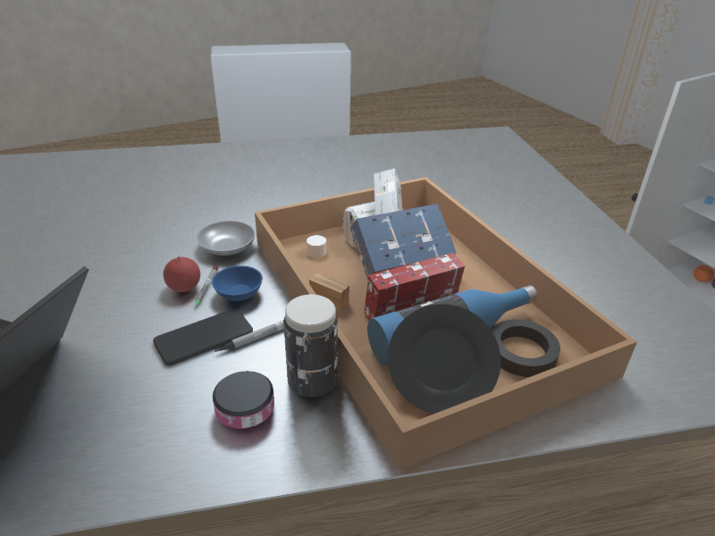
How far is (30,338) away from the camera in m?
0.79

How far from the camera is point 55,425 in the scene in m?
0.80

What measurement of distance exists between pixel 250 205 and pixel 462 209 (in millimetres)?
484

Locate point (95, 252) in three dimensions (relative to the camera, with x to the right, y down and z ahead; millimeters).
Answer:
(-525, -31, 1149)

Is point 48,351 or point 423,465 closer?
point 423,465

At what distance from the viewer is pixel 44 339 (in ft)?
2.79

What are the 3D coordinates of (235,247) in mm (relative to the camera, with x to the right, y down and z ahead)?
(-248, -41, 1166)

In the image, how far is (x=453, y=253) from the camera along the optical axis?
1.00 metres

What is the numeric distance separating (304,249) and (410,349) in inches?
15.61

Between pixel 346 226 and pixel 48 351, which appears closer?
pixel 48 351

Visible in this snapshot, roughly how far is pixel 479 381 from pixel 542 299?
262 millimetres

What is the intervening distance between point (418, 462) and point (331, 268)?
458mm

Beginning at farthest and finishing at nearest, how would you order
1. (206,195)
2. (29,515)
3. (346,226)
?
(206,195) → (346,226) → (29,515)

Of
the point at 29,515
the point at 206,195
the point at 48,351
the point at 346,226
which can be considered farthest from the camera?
the point at 206,195

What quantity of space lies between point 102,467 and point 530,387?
0.58 m

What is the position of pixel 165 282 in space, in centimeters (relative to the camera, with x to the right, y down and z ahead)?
(-34.2, 2.6, 102.6)

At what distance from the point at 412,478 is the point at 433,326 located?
0.736 feet

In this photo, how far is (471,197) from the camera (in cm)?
137.6

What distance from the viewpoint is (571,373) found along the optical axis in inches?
32.16

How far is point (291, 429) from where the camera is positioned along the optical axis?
800 mm

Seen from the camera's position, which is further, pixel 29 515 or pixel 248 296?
pixel 248 296

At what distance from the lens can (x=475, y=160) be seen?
1.55 meters

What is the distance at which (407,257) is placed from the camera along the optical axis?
0.99 m
